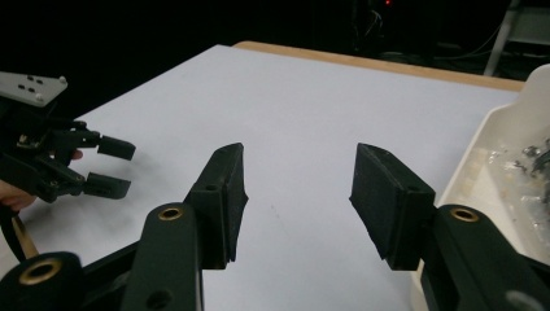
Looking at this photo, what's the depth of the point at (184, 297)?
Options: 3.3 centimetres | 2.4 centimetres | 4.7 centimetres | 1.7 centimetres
4.7 centimetres
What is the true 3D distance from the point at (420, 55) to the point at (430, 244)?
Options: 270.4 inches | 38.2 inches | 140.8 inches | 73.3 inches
73.3 inches
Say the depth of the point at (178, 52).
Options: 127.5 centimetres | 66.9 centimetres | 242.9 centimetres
127.5 centimetres
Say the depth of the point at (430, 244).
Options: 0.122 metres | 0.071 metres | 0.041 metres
0.071 metres
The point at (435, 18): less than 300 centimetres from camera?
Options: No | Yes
Yes
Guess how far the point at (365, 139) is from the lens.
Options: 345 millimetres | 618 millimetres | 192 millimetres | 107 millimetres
345 millimetres
